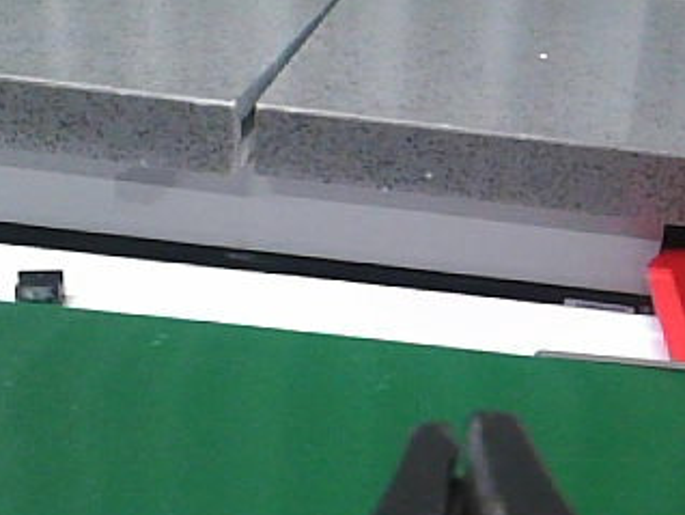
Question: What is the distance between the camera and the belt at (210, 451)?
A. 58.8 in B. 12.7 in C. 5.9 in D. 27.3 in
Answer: B.

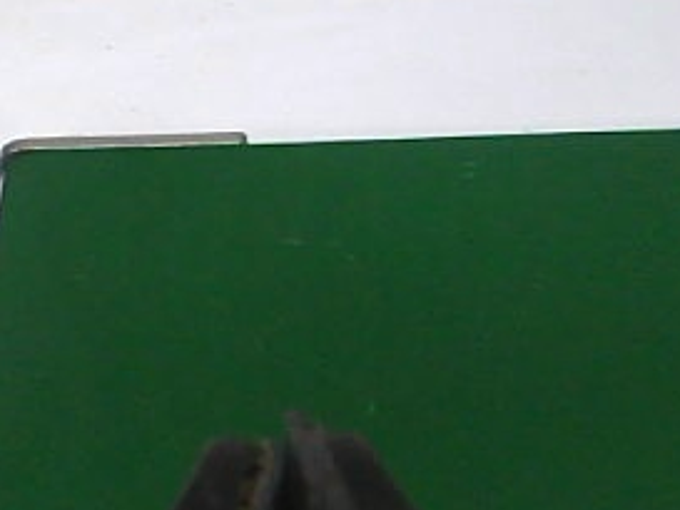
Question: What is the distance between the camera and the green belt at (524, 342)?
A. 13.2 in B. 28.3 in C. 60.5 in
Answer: A.

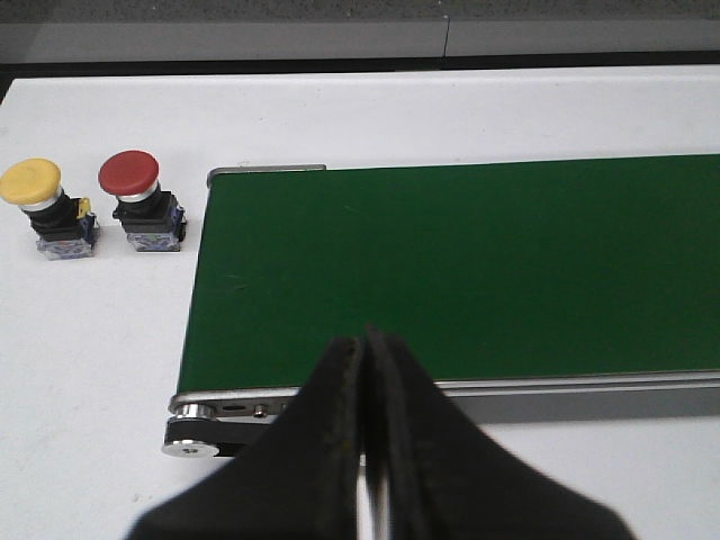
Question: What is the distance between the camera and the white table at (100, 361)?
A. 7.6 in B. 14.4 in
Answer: B.

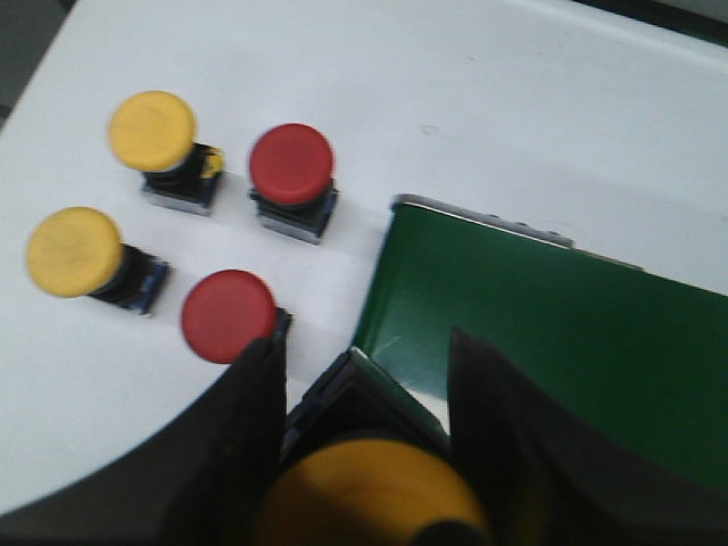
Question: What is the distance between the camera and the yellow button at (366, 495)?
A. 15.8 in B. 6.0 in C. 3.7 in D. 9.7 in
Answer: C.

